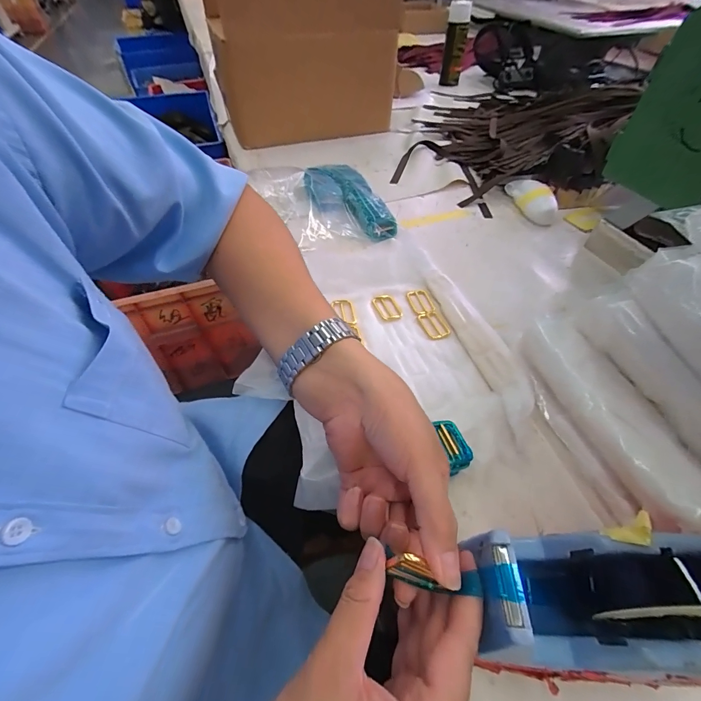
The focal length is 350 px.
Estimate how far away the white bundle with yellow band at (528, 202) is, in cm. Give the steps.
Edge pixels: (515, 179), (550, 225)
Physical size ≈ 10.3 cm
Size in the image = √((550 - 515)² + (225 - 179)²) = 58 px
Depth = focal length × physical size / size in the image = 350 × 10.3 / 58 = 62.2 cm
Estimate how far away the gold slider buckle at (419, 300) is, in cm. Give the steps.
Edge pixels: (414, 290), (426, 314)
Physical size ≈ 3.7 cm
Size in the image = √((426 - 414)² + (314 - 290)²) = 27 px
Depth = focal length × physical size / size in the image = 350 × 3.7 / 27 = 48.0 cm
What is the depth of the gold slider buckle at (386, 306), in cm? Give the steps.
Edge pixels: (378, 295), (394, 321)
Physical size ≈ 4.1 cm
Size in the image = √((394 - 378)² + (321 - 295)²) = 31 px
Depth = focal length × physical size / size in the image = 350 × 4.1 / 31 = 46.3 cm
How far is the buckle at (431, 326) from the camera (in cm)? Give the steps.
Edge pixels: (425, 313), (443, 338)
Physical size ≈ 4.1 cm
Size in the image = √((443 - 425)² + (338 - 313)²) = 31 px
Depth = focal length × physical size / size in the image = 350 × 4.1 / 31 = 46.3 cm
